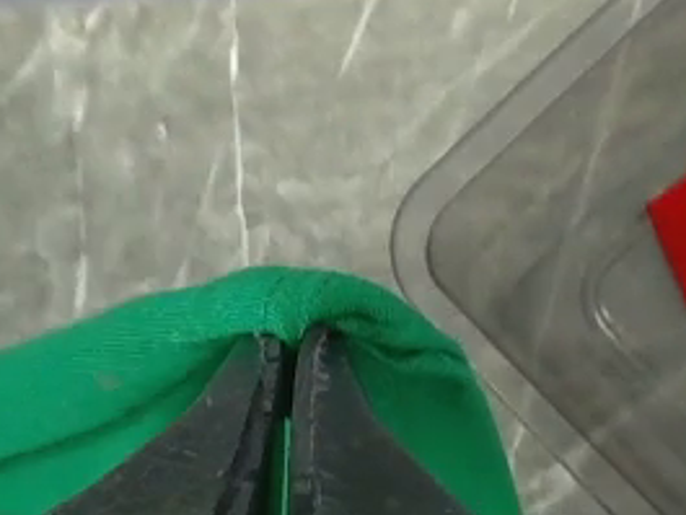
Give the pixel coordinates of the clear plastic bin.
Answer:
[622,174]

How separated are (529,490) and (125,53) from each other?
348mm

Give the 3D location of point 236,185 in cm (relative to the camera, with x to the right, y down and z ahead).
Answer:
(-6.0, -4.1, 57.1)

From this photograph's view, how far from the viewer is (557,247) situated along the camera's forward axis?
0.516 m

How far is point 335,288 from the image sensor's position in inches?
5.56

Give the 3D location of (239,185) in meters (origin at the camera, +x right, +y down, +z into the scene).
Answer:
(-0.058, -0.041, 0.571)

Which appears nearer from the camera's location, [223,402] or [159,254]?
[223,402]

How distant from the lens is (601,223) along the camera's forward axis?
1.685 feet

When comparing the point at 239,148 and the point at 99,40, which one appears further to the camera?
the point at 99,40

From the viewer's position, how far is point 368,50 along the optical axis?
22.65 inches

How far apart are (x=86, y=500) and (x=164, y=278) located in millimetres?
488

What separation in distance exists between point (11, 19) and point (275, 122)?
0.203 m

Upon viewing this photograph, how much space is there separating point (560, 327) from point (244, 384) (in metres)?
0.406

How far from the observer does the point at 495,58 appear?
21.84 inches

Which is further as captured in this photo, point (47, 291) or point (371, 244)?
point (47, 291)

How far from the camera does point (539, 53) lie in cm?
54.9

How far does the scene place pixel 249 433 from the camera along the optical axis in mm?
101

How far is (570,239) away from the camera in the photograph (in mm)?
515
